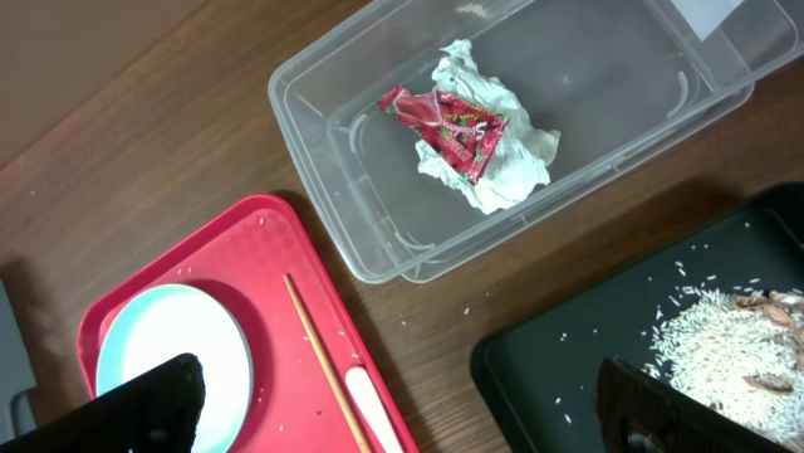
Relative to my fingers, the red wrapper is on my right.
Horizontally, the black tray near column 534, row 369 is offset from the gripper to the right.
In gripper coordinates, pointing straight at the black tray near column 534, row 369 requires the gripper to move down.
